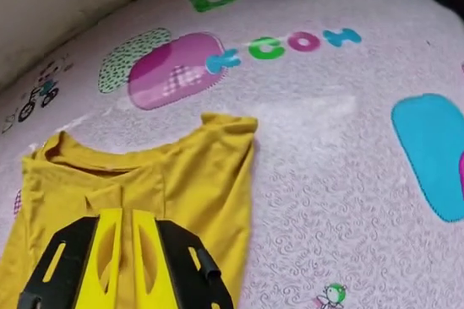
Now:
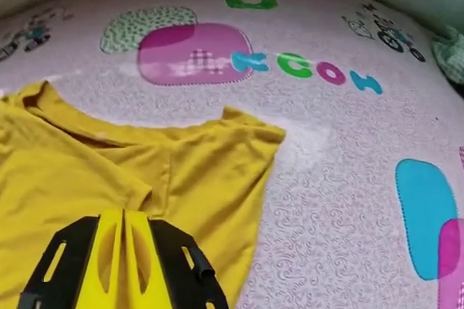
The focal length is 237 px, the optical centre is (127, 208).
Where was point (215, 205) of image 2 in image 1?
[205, 202]
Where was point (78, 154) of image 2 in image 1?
[94, 185]
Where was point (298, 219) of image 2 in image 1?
[290, 195]
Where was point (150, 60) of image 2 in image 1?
[139, 89]
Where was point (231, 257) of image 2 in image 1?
[226, 243]
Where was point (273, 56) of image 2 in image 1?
[244, 47]
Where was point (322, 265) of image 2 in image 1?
[323, 233]
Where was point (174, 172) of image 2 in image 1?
[166, 181]
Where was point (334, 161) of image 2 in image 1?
[319, 129]
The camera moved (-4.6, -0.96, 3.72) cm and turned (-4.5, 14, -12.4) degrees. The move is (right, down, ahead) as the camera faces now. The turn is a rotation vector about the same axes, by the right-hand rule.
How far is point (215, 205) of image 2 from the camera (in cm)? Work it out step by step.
Match in image 1: (205, 202)
Lens distortion: small
With the camera's turn undone = (205, 202) rotated by (4.5, -14, 12.4) degrees = (146, 194)
Parallax in x = 146 − 215 = -69 px
Pixels from centre = 146 − 127 = 19 px
Depth = (focal length × move right − pixels from centre × move ahead) / parallax = (237 × (-4.6) − 19 × 3.72) / (-69) = (-1090.2 − 70.68) / (-69) = -1160.88 / (-69) = 16.8 cm
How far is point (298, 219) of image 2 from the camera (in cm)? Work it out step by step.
Match in image 1: (290, 195)
Lens distortion: too large to triangulate
Depth ≈ 16.2 cm
